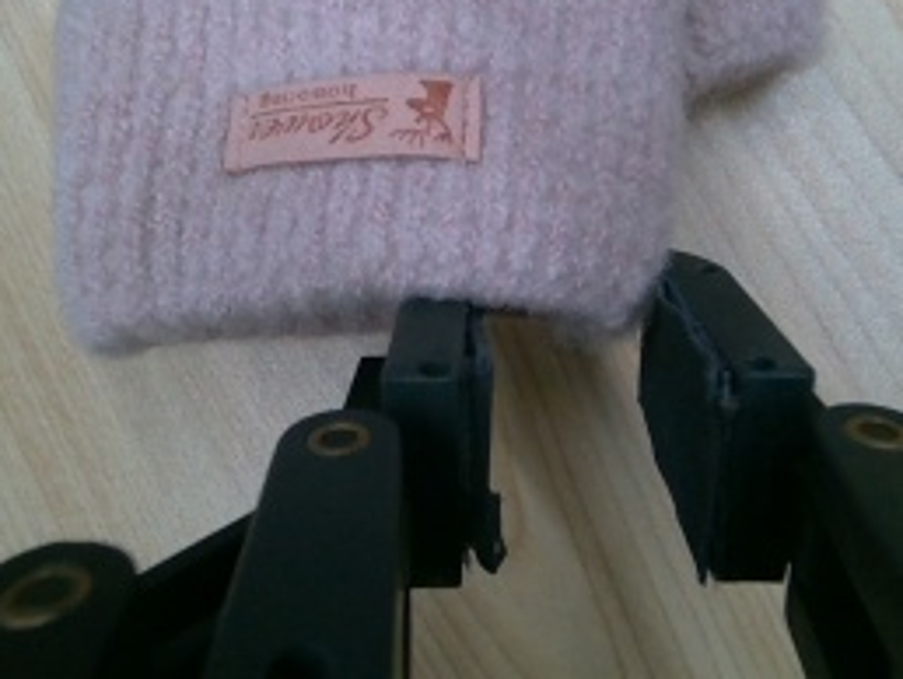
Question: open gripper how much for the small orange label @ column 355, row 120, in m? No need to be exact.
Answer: Probably around 0.01 m.

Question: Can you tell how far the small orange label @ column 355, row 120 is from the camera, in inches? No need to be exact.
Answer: The small orange label @ column 355, row 120 sits about 4 in away.

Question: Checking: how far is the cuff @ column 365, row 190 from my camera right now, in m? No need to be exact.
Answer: 0.10 m.

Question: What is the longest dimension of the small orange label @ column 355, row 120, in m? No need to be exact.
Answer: About 0.04 m, I think.

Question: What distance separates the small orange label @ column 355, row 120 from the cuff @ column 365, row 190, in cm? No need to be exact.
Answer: It comes to 1 cm.

